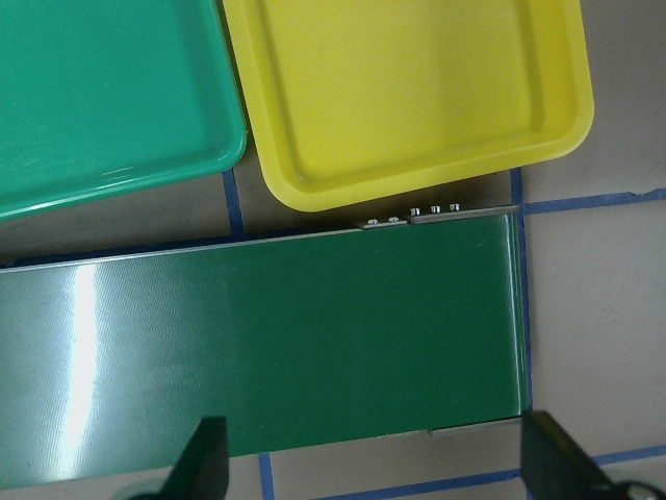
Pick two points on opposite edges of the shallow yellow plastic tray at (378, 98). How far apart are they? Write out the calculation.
Real size ≈ 26.4 cm
Opposite edges: (248, 105), (592, 105)
Size in pixels = 592 - 248 = 344 px
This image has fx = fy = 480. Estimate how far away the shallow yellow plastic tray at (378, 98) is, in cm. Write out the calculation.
Distance = focal length * real size / size in pixels = 480 * 26.4 / 344 = 36.8 cm
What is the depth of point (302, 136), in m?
0.388
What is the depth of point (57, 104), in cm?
36.9
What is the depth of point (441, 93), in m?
0.393
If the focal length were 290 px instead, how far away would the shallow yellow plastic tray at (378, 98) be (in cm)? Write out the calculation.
Distance = focal length * real size / size in pixels = 290 * 26.4 / 344 = 22.3 cm
